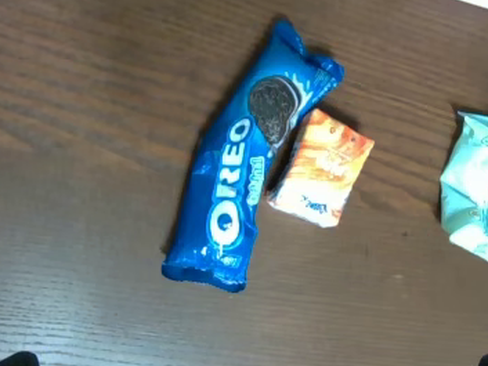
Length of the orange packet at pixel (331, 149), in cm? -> 7.2
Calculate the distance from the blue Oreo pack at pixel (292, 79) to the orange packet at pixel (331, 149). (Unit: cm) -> 5.5
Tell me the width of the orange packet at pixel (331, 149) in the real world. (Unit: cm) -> 4.9
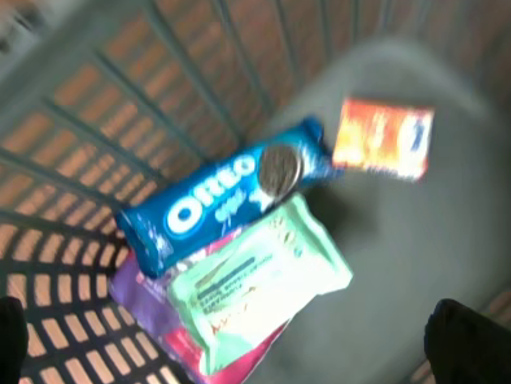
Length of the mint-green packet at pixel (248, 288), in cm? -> 12.2
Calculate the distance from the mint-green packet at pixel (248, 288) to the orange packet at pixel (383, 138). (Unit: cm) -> 17.1
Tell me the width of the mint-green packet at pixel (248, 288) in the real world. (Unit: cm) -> 6.8
